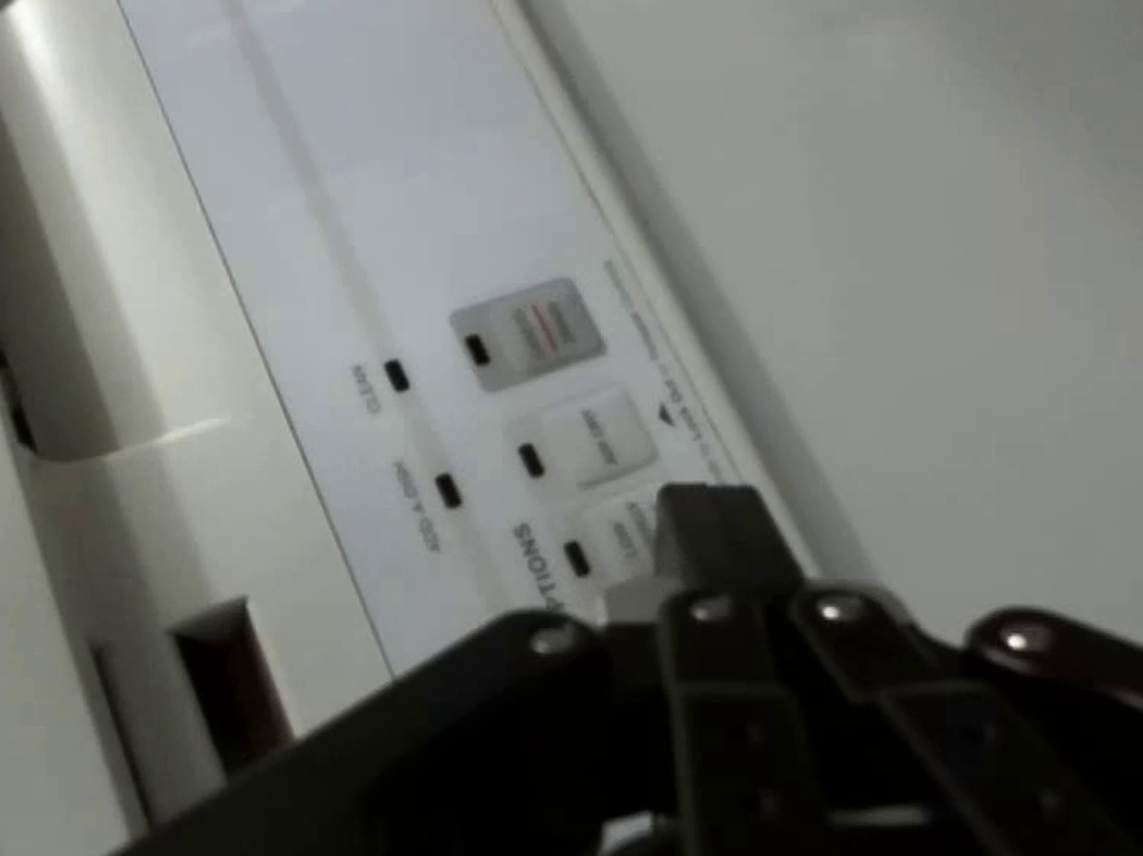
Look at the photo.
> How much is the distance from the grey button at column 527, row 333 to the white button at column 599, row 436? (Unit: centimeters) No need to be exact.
2
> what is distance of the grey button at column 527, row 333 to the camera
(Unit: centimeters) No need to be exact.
20
